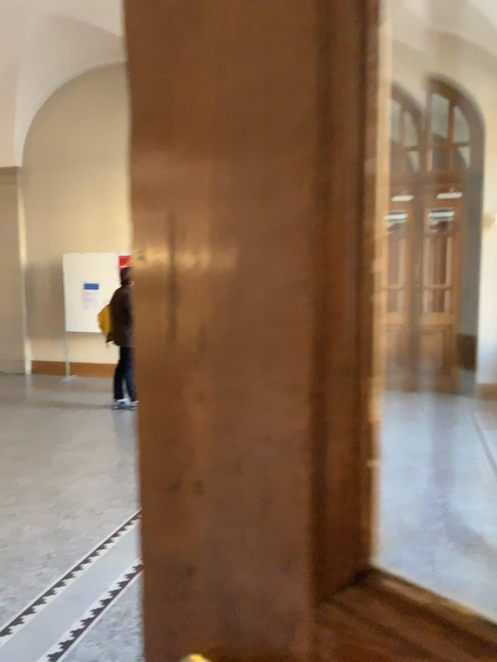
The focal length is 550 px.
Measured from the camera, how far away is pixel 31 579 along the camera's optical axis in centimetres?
290

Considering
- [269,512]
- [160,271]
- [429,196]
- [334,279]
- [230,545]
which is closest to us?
[334,279]

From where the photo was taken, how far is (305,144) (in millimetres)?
222

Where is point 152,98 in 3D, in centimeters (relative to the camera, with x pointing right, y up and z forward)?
(-5, 12, 29)

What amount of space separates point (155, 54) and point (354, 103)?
123 mm

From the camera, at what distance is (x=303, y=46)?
212 mm

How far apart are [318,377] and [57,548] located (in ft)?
11.2

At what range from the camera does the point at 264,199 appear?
0.24 metres

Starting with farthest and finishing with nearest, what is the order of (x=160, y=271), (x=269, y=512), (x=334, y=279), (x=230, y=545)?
(x=160, y=271), (x=230, y=545), (x=269, y=512), (x=334, y=279)

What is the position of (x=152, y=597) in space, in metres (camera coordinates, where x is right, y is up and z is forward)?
(-0.05, -0.16, 0.31)

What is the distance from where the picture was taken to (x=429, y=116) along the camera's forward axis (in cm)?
166

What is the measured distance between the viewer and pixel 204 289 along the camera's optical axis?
0.90 feet

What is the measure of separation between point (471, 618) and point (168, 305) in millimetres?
197

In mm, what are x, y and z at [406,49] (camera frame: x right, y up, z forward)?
(460, 795, 1581)

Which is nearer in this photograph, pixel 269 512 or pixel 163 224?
pixel 269 512

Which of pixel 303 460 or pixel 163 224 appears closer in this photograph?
pixel 303 460

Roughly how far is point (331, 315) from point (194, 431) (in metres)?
0.10

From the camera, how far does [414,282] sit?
5.55 ft

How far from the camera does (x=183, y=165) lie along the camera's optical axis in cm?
28

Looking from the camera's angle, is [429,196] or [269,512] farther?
[429,196]

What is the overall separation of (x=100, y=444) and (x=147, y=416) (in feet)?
15.8

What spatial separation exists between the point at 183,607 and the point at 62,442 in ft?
16.4

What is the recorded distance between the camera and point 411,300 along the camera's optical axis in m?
1.70
